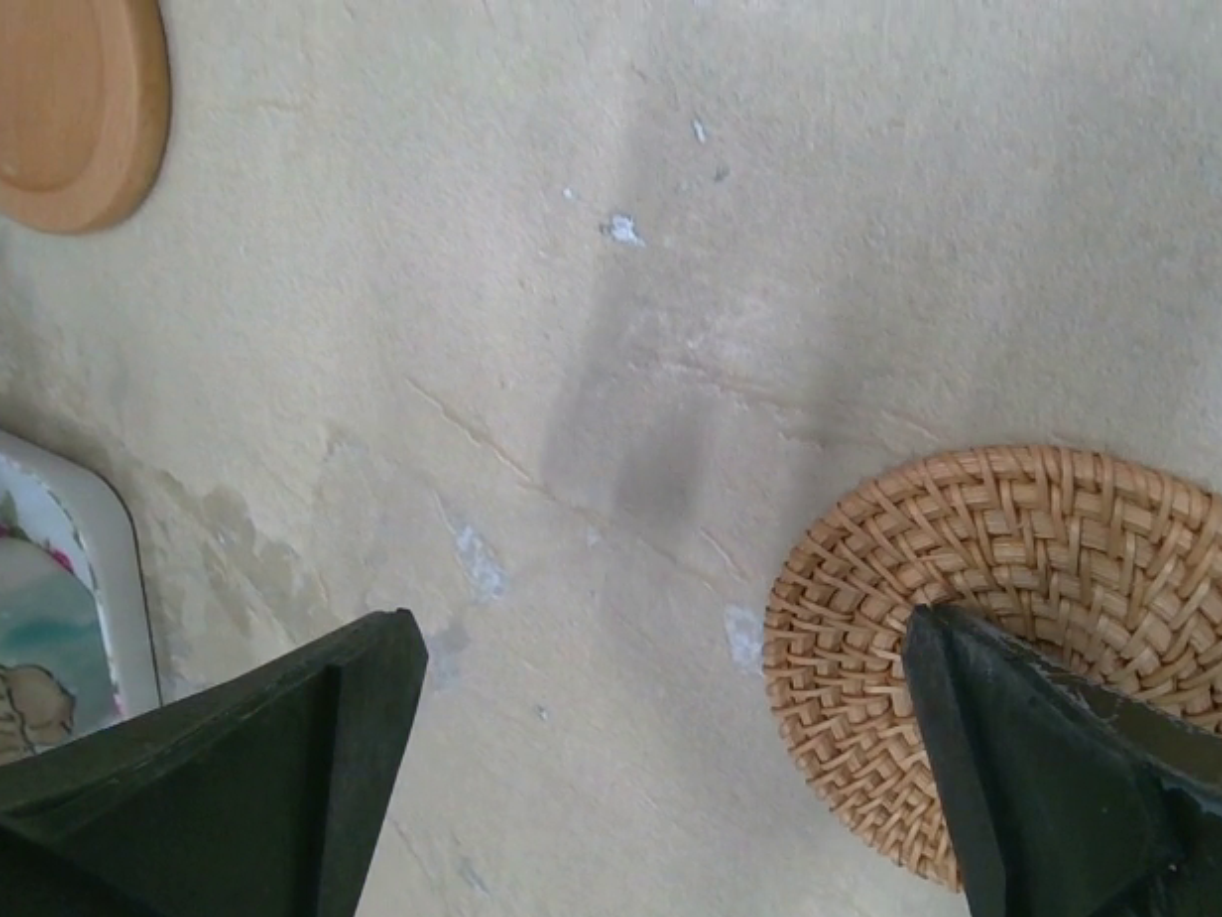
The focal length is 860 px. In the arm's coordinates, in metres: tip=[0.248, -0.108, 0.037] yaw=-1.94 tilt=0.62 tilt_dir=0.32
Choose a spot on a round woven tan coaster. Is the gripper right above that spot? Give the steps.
Round woven tan coaster: pixel (1060, 536)
Where the gripper would land: (730, 564)
Error right in the picture ~ 0.060 m
Error up in the picture ~ 0.018 m
Picture right, in the arm's axes = (cos(yaw), sin(yaw)) = (cos(-1.94), sin(-1.94)) = (-0.361, -0.933)
Picture up, in the arm's axes = (-sin(yaw), cos(yaw)) = (0.933, -0.361)
Move = error right * picture right + error up * picture up = 0.060 * (-0.361, -0.933) + 0.018 * (0.933, -0.361) = (-0.005, -0.062) m
Target = tip + move = (0.248, -0.108) + (-0.005, -0.062) = (0.243, -0.170) m
Length of the move = sqrt((-0.005)**2 + (-0.062)**2) = 0.062 m
Lined up (within 0.02 m)? 0.062 >= 0.02, so no
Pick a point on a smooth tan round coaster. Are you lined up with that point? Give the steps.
Smooth tan round coaster: pixel (30, 74)
Where the gripper would land: (730, 564)
Error right in the picture ~ -0.168 m
Error up in the picture ~ 0.094 m
Picture right, in the arm's axes = (cos(yaw), sin(yaw)) = (cos(-1.94), sin(-1.94)) = (-0.361, -0.933)
Picture up, in the arm's axes = (-sin(yaw), cos(yaw)) = (0.933, -0.361)
Move = error right * picture right + error up * picture up = -0.168 * (-0.361, -0.933) + 0.094 * (0.933, -0.361) = (0.148, 0.123) m
Target = tip + move = (0.248, -0.108) + (0.148, 0.123) = (0.396, 0.015) m
Length of the move = sqrt(0.148**2 + 0.123**2) = 0.192 m
Lined up (within 0.02 m)? 0.192 >= 0.02, so no
